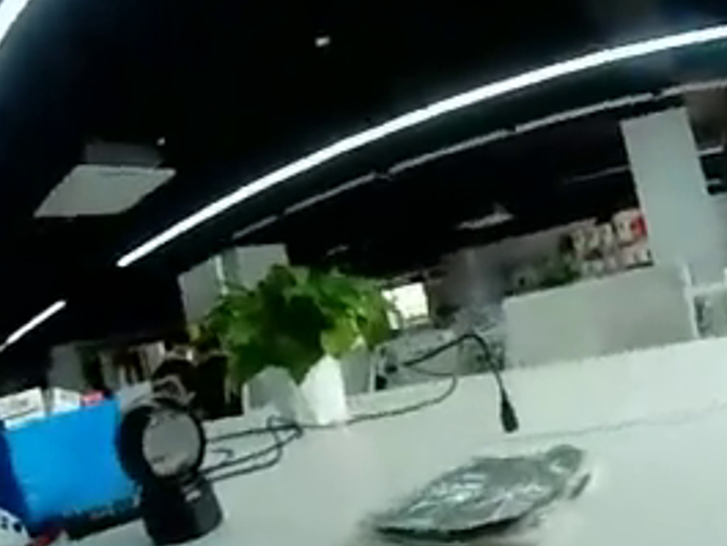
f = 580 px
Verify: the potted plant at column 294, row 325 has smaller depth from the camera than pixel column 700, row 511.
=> No.
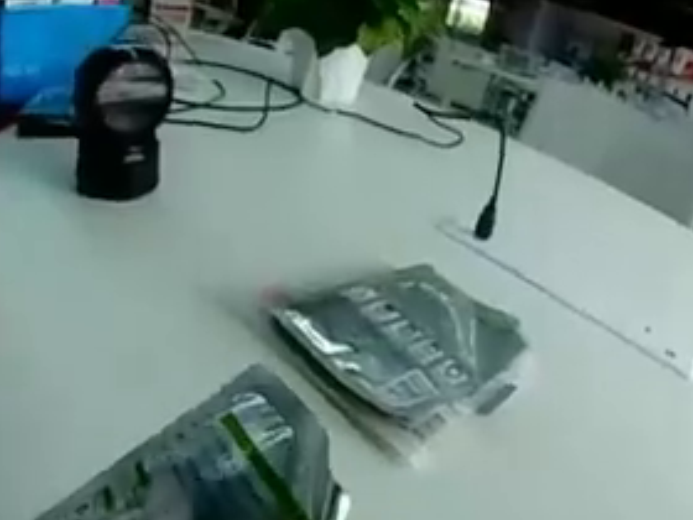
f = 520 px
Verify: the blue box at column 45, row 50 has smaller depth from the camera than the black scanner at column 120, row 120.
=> No.
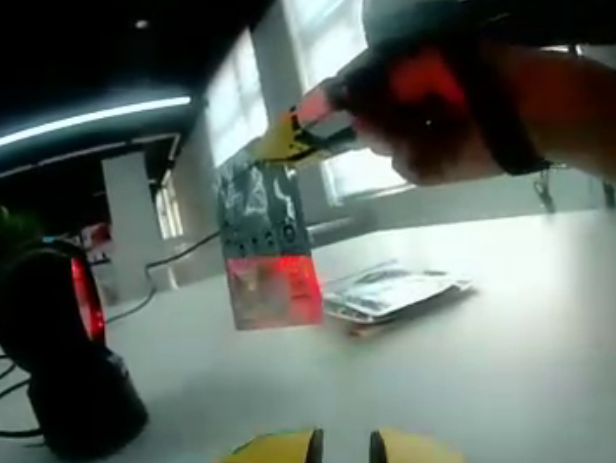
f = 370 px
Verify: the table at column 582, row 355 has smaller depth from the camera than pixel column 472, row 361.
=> Yes.
